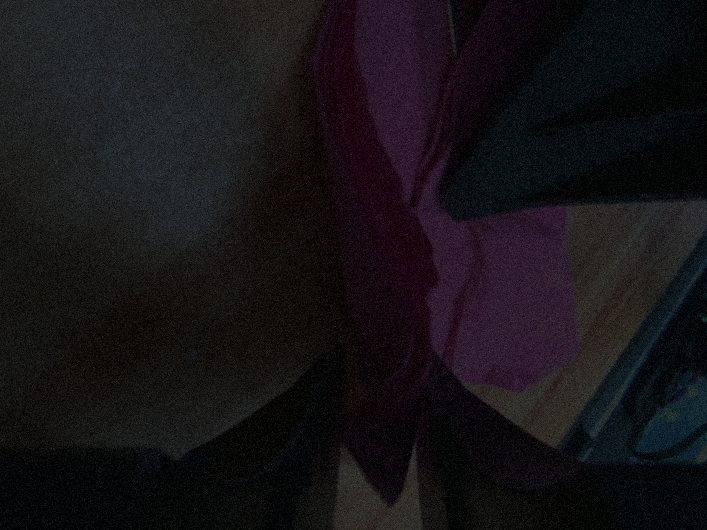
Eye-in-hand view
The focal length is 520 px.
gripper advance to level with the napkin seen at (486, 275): 45 mm
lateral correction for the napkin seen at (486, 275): right
